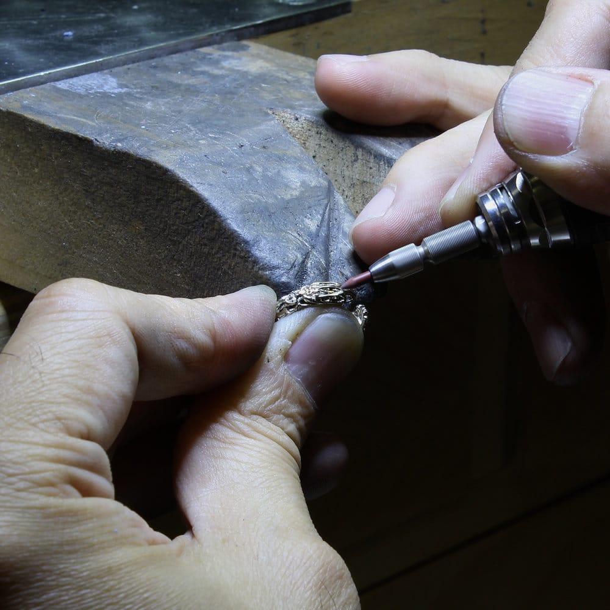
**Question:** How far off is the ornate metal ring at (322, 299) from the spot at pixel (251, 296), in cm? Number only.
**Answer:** 1.8

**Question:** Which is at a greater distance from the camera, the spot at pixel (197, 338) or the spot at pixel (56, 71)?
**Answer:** spot at pixel (56, 71)

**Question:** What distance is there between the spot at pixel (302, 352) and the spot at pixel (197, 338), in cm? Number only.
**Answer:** 2.7

